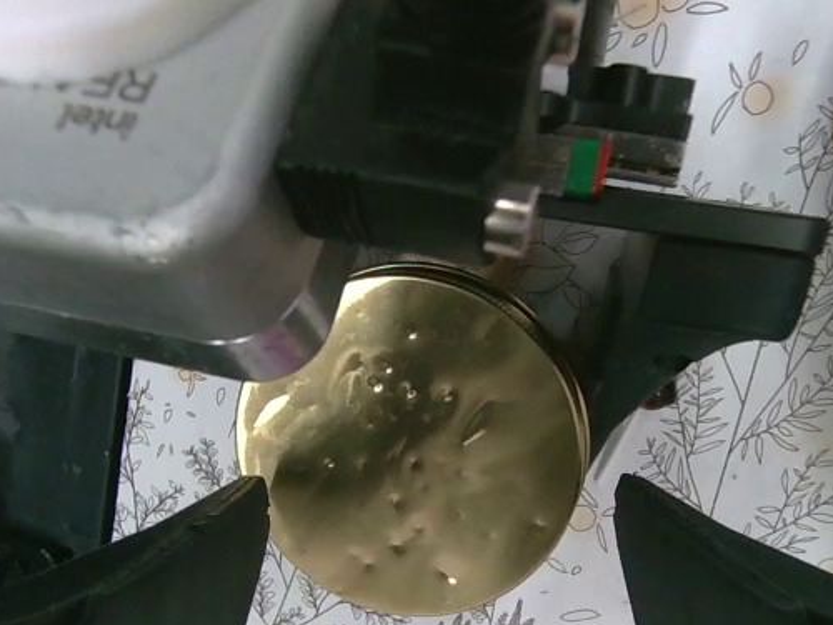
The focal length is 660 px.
Question: find the forward offset of the gold lid from the fingertips along the gripper's axis
Measure in millimetres.
Answer: About 6 millimeters

Question: What's the left-right separation from the fingertips to the gold lid (millimetres)?
Answer: Left 5 millimeters

